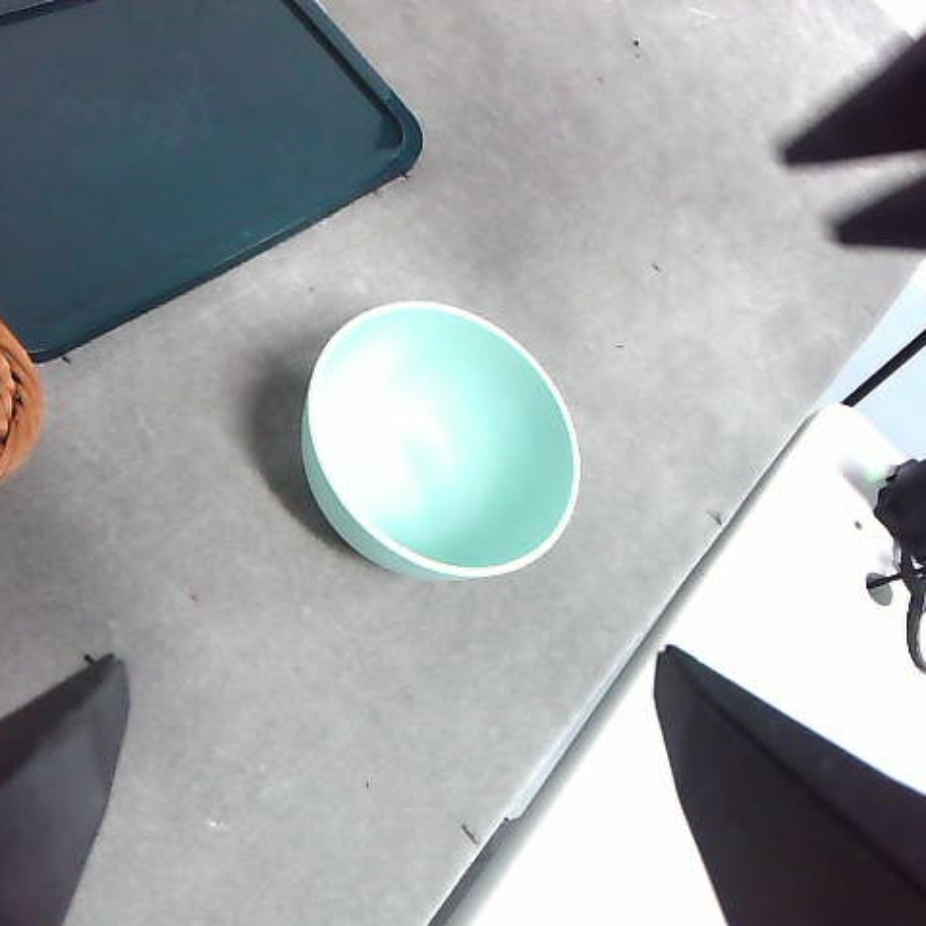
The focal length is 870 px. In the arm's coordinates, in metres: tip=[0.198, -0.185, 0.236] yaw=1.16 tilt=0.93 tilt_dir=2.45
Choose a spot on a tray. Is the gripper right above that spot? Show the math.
Tray: pixel (95, 153)
Going straight down, the gripper lands at: (180, 849)
Offset right in the image ≈ -0.074 m
Offset up in the image ≈ 0.285 m
Image right, in the arm's axes = (cos(yaw), sin(yaw)) = (cos(1.16), sin(1.16)) = (0.399, 0.917)
Image up, in the arm's axes = (-sin(yaw), cos(yaw)) = (-0.917, 0.399)
Move = offset right × image right + offset up × image up = -0.074 × (0.399, 0.917) + 0.285 × (-0.917, 0.399) = (-0.291, 0.046) m
Target = tip + move = (0.198, -0.185) + (-0.291, 0.046) = (-0.093, -0.139) m
Distance to move = √((-0.291)² + 0.046²) = 0.295 m
Lined up (within 0.02 m)? 0.295 ≥ 0.02, so no
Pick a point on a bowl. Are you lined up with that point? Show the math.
Bowl: pixel (442, 462)
Going straight down, the gripper lands at: (180, 849)
Offset right in the image ≈ 0.102 m
Offset up in the image ≈ 0.170 m
Image right, in the arm's axes = (cos(yaw), sin(yaw)) = (cos(1.16), sin(1.16)) = (0.399, 0.917)
Image up, in the arm's axes = (-sin(yaw), cos(yaw)) = (-0.917, 0.399)
Move = offset right × image right + offset up × image up = 0.102 × (0.399, 0.917) + 0.170 × (-0.917, 0.399) = (-0.115, 0.161) m
Target = tip + move = (0.198, -0.185) + (-0.115, 0.161) = (0.083, -0.024) m
Distance to move = √((-0.115)² + 0.161²) = 0.198 m
Lined up (within 0.02 m)? 0.198 ≥ 0.02, so no
